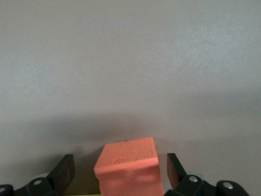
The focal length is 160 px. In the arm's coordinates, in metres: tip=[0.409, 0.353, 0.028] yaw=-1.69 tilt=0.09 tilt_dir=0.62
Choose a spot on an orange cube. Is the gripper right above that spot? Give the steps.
Orange cube: at (127, 166)
Going straight down, the gripper lands at: (121, 156)
Error right in the image ≈ 0.008 m
Error up in the image ≈ 0.001 m
Image right, in the arm's axes = (cos(yaw), sin(yaw)) = (cos(-1.69), sin(-1.69)) = (-0.119, -0.993)
Image up, in the arm's axes = (-sin(yaw), cos(yaw)) = (0.993, -0.119)
Move = error right · image right + error up · image up = 0.008 · (-0.119, -0.993) + 0.001 · (0.993, -0.119) = (0.000, -0.008) m
Target = tip + move = (0.409, 0.353) + (0.000, -0.008) = (0.409, 0.345) m
Length of the move = √(0.000² + (-0.008)²) = 0.008 m
Lined up (within 0.02 m)? 0.008 < 0.02, so yes
